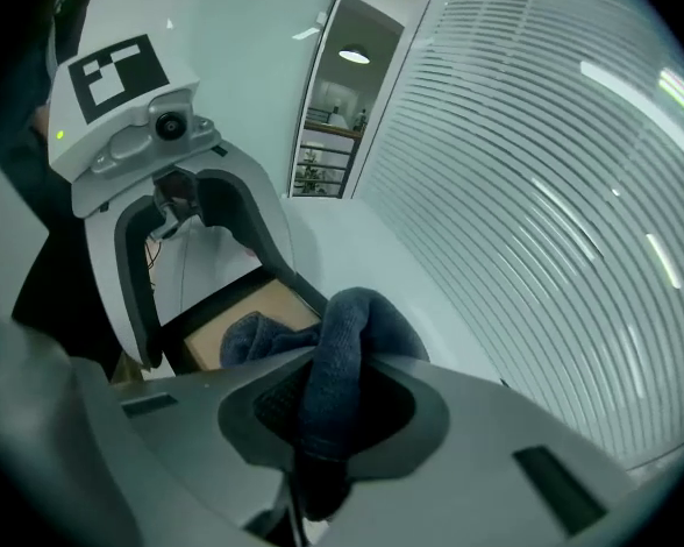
I'd like to know the distance between the point at column 394, row 201 and the dark blue cloth at column 350, row 329. Answer: 0.420 metres
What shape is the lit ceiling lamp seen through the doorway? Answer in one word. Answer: Round
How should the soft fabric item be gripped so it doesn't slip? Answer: Pinch a thick fold of it firmly between the jaws and lift it slowly.
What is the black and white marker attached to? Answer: The top of the other gripper
Tell me how far into the scene the point at column 392, row 362 sits, measured from the camera. Answer: 0.084 metres
what depth is the point at column 483, row 270 at Answer: 0.286 metres
Along the viewing direction, how far away is the dark blue cloth at column 350, row 329? Answer: 0.090 metres
